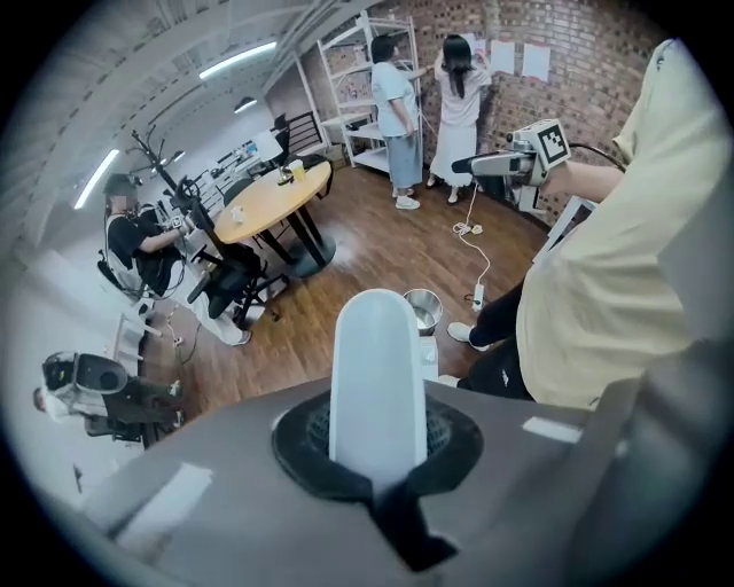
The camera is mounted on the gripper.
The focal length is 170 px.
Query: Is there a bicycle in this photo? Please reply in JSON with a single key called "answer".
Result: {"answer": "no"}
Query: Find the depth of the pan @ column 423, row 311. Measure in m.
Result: 1.12
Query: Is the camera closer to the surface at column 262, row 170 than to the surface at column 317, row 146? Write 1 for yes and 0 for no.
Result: 1
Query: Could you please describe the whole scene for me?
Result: This is a fisheye view of a room with a wooden floor, a brick wall and bright ceiling lights. Two people in light tops stand near a white shelf and papers on the wall, a person in a yellow top holds a device with a black-and-white square marker at the right, and others are at the left. A wooden-topped table stands further back, and a pale rounded finger-like piece rises from a dark base in the foreground.
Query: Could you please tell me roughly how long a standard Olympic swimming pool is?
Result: About 50 metres.
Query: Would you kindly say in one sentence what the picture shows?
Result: The picture shows a wide, rounded view of several people in an indoor workspace, with part of a gripper in the foreground.
